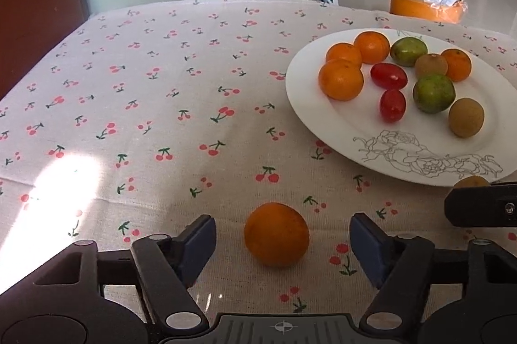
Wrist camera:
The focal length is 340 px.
If you were moving the white plate located at (418, 149) instead, would you move it left or right, as the camera sees it, to put it dead centre?
left
After a horizontal mirror of the image, is the orange located at (275, 232) found to the left or right of the red tomato located at (385, 74)?
right
To find the orange located at (275, 232) in the image after spotting the red tomato located at (385, 74), should I look left or right?
left
With pixel x increasing to the right, is the white plate located at (418, 149)'s x-coordinate minus the image centre's x negative or positive?
positive
